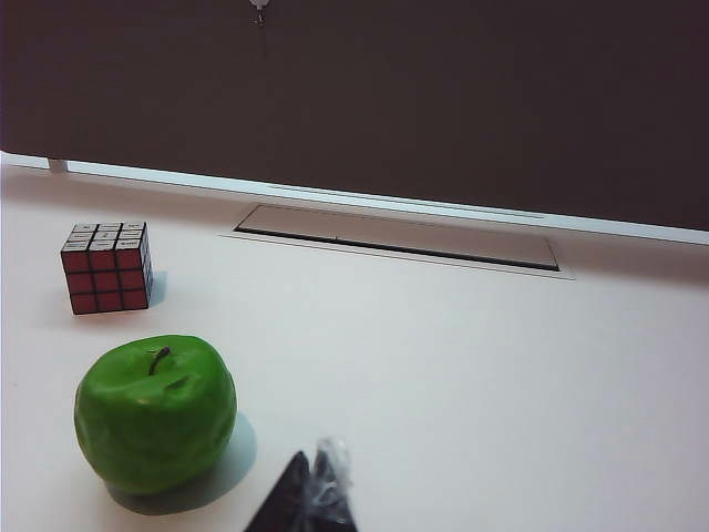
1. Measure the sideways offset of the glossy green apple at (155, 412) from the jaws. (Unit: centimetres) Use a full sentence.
I need to move sideways to line up with the glossy green apple at (155, 412), and the move is 9.0 centimeters to the left.
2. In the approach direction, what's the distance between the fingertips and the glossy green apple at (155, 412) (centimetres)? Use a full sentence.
Along the tool axis, the glossy green apple at (155, 412) sits beyond the tool tip by 10.3 centimeters.
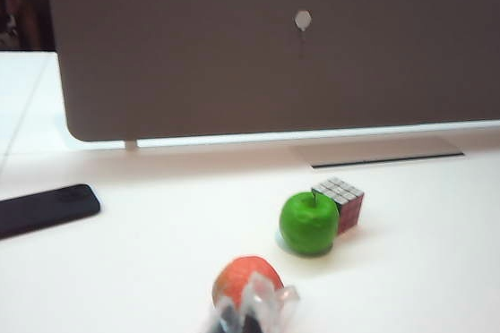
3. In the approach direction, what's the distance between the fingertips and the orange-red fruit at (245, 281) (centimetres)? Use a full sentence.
Along the tool axis, the orange-red fruit at (245, 281) sits beyond the tool tip by 22.4 centimeters.
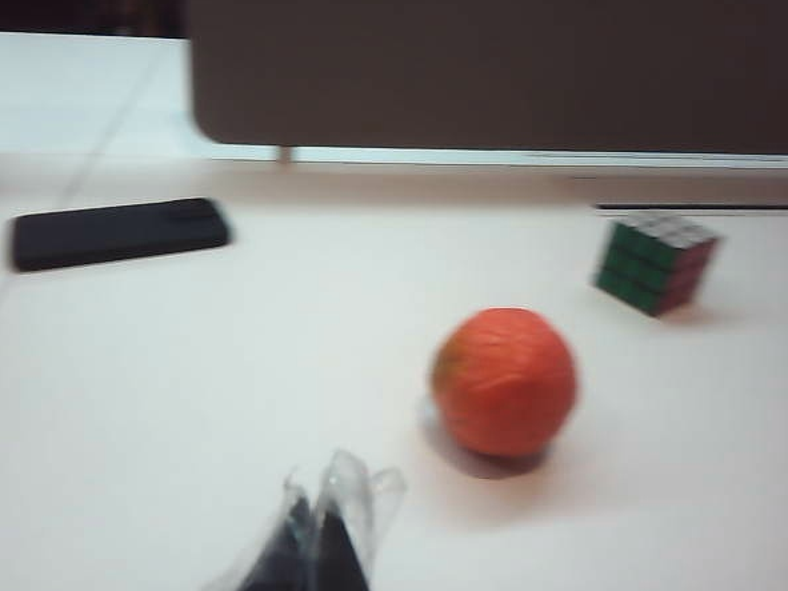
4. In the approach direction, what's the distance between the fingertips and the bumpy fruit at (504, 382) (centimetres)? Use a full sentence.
Along the tool axis, the bumpy fruit at (504, 382) sits beyond the tool tip by 15.8 centimeters.
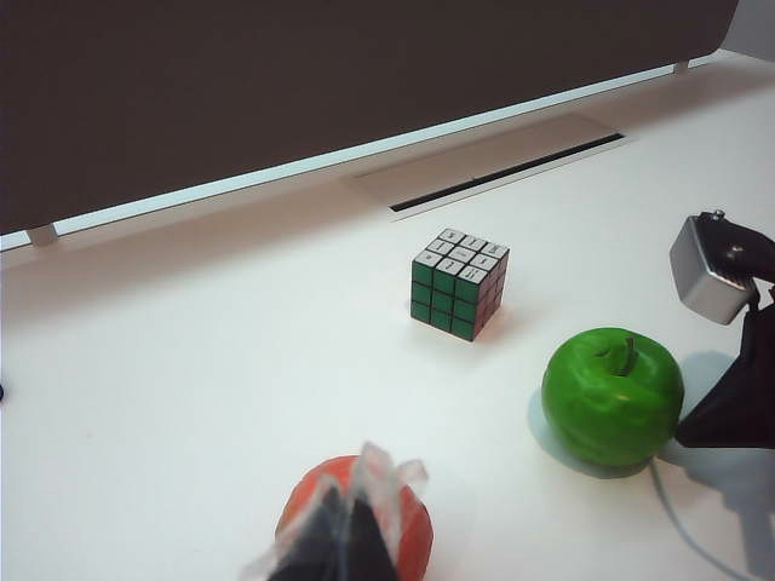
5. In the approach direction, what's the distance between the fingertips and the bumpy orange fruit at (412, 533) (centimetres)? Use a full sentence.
Along the tool axis, the bumpy orange fruit at (412, 533) sits beyond the tool tip by 10.0 centimeters.
